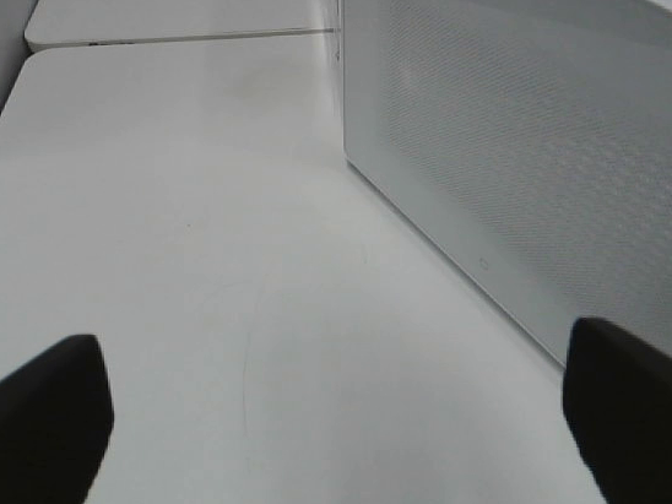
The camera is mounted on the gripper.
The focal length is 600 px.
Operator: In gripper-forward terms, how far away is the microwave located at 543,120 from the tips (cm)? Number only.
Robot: 22.1
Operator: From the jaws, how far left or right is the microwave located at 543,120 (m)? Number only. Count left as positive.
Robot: -0.112
